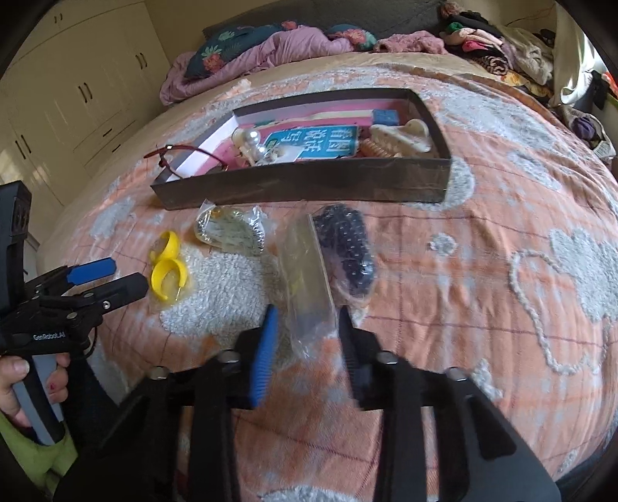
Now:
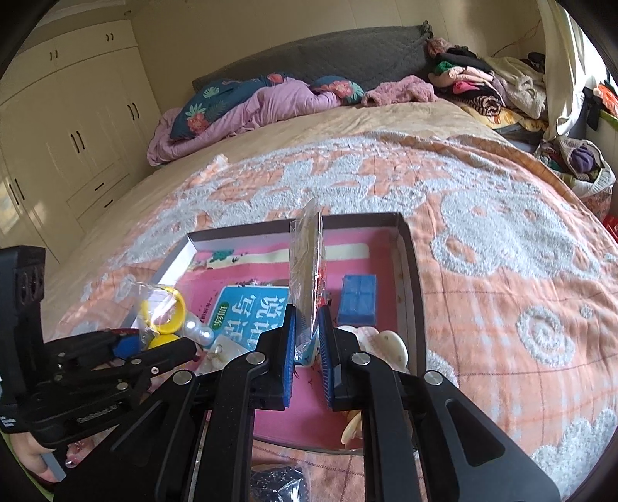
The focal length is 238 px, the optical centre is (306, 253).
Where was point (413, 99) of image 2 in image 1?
[423, 50]
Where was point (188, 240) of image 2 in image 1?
[232, 115]
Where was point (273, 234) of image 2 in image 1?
[311, 103]
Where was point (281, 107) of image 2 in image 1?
[296, 49]
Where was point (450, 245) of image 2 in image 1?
[449, 116]
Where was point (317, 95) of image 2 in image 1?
[331, 40]
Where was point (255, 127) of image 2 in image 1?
[270, 66]
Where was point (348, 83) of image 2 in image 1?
[361, 31]
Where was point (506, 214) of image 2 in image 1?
[495, 114]
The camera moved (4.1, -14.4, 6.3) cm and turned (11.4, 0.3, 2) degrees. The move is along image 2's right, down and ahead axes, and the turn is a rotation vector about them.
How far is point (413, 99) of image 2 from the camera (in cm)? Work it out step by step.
In image 1: (423, 50)
Lens distortion: too large to triangulate
Depth by eye ≈ 96.5 cm
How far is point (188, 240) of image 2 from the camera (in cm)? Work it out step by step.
In image 1: (232, 115)
Lens distortion: too large to triangulate
Depth by eye ≈ 32.8 cm
